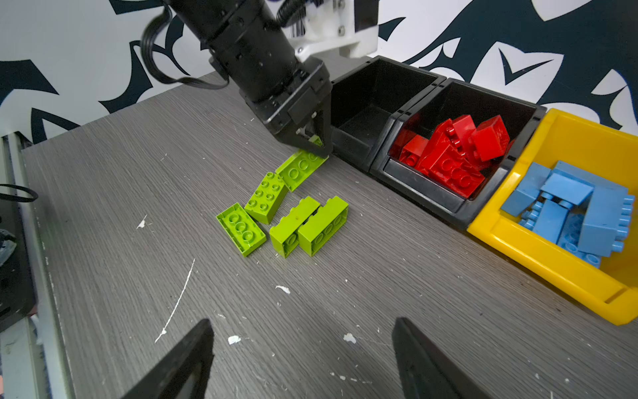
From the fingertips, the distance to the yellow bin @ [568, 139] comes to 37.7 centimeters.
From the fingertips, the distance to the green brick @ [240, 226] comes to 19.4 centimeters.
From the fingertips, the distance to the lime brick @ [326, 220] comes to 15.4 centimeters.
From the fingertips, the distance to the joined black bin @ [457, 98] comes to 37.2 centimeters.
